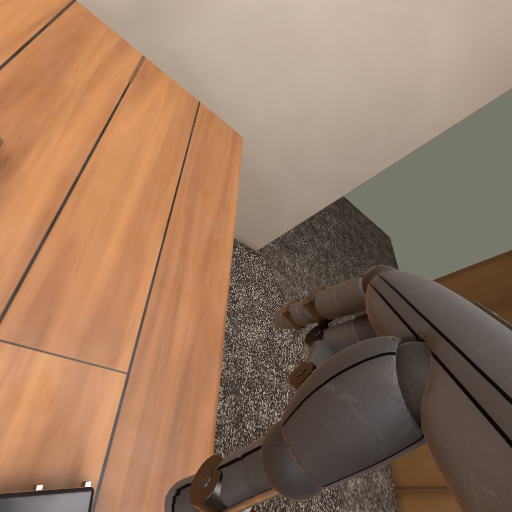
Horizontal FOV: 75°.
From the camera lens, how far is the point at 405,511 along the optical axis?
5.268 ft

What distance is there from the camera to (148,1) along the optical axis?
2.900 ft

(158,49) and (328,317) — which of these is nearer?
(328,317)

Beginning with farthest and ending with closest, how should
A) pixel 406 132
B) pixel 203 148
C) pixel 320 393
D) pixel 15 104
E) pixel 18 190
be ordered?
pixel 406 132 → pixel 203 148 → pixel 15 104 → pixel 18 190 → pixel 320 393

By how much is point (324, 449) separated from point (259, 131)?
1.21m

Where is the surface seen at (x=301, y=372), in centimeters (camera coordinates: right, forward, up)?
(1.8, 12.9, -4.6)

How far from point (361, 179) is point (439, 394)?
1.37 m

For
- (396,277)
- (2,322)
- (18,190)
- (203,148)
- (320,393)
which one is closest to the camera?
(320,393)

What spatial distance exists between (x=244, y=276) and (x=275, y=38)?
97.3 cm

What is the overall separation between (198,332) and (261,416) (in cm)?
110.6

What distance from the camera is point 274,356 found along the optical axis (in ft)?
4.91

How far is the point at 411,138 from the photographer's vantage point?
46.51 inches

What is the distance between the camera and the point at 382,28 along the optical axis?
916 mm

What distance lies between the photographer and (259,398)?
4.370 feet

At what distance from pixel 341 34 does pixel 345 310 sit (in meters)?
1.05

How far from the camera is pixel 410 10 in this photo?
0.88 m

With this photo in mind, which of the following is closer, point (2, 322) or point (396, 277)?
point (396, 277)

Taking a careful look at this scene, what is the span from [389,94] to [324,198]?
18.55 inches

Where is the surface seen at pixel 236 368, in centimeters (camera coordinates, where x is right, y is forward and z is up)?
(-7.8, 131.7, -44.7)

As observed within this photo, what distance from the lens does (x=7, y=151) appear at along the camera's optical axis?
288 millimetres

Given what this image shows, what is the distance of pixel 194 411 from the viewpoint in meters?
0.30

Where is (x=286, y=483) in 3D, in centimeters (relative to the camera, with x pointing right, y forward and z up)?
(0.7, 8.0, -5.5)

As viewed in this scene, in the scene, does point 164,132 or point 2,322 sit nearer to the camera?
point 2,322
